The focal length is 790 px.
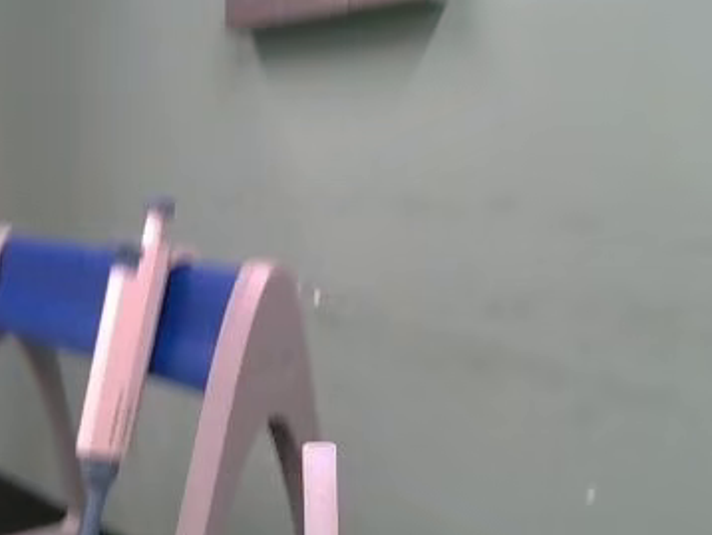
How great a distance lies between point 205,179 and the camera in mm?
955

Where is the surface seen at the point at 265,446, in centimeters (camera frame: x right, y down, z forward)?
(-10.8, 21.3, 91.2)

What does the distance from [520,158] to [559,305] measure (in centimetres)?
13.3

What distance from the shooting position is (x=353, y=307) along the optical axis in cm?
83.1

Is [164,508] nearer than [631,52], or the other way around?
[631,52]

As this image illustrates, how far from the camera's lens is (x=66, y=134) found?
1.131 meters

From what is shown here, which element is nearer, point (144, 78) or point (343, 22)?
point (343, 22)

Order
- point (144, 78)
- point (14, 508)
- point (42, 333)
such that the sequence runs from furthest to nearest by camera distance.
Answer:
point (144, 78) > point (14, 508) > point (42, 333)

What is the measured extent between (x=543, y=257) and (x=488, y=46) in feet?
0.637

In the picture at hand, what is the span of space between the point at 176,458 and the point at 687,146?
0.711 m

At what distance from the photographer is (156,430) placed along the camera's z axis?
1.033 metres

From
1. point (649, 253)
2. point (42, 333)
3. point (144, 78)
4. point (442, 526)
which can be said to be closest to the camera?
point (42, 333)

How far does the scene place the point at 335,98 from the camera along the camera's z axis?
32.69 inches

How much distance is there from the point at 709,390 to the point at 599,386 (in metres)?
0.084

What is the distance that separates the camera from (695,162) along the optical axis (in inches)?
24.76

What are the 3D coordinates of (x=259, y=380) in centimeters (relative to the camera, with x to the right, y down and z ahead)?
(-4.9, 5.8, 39.5)

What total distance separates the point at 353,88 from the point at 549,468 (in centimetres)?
41.7

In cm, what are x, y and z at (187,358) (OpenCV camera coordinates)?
(-9.2, 5.0, 42.0)

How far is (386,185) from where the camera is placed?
798 mm

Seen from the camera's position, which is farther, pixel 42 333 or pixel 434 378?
pixel 434 378

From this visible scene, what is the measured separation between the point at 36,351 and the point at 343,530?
1.369 feet

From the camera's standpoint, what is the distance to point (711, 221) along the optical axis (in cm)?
62.4

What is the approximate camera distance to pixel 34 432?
4.215ft
